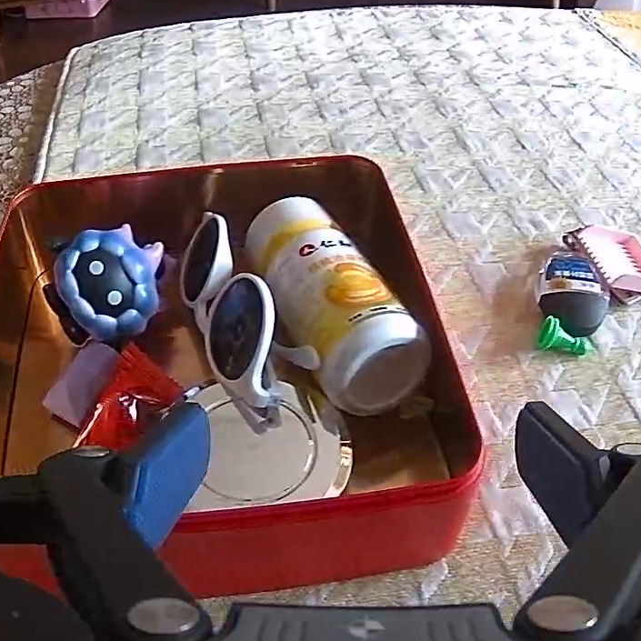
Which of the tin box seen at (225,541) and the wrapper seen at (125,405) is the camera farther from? wrapper
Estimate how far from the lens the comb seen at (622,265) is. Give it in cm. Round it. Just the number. 35
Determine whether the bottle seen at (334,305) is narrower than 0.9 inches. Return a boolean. False
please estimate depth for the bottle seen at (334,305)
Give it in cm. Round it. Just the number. 26
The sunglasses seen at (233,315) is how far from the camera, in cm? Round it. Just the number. 26
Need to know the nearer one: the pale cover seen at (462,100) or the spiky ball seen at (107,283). spiky ball
